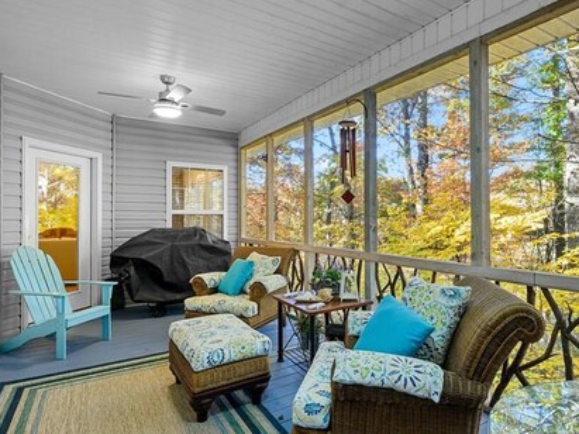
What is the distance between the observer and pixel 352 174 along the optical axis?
379 cm

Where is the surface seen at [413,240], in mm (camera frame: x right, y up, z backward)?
(1252, -233, -3746)

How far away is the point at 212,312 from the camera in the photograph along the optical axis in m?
3.94

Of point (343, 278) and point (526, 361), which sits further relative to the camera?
point (343, 278)

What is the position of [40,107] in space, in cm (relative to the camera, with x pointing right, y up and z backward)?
(-284, 126, -482)

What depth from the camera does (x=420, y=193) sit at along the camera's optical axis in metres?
3.84

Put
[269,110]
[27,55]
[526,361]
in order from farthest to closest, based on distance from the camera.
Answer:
1. [269,110]
2. [27,55]
3. [526,361]

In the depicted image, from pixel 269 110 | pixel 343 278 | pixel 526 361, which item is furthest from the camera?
pixel 269 110

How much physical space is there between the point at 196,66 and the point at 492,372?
3.68 m

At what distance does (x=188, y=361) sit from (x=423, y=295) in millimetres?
1558

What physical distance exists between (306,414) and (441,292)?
938mm

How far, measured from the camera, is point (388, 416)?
1665 millimetres

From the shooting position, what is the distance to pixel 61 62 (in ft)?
13.1

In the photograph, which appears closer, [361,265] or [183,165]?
[361,265]

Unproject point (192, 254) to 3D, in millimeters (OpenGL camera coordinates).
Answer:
(-1273, -505, -5395)

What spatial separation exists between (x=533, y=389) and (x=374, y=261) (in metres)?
2.11

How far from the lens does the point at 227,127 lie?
6.49m

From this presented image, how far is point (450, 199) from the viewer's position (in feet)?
11.6

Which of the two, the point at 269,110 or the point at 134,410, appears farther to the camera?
the point at 269,110

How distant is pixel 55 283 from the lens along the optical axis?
438 cm

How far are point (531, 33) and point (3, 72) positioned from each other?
16.1ft

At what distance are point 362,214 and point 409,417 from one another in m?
2.43

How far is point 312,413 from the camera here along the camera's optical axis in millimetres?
1753
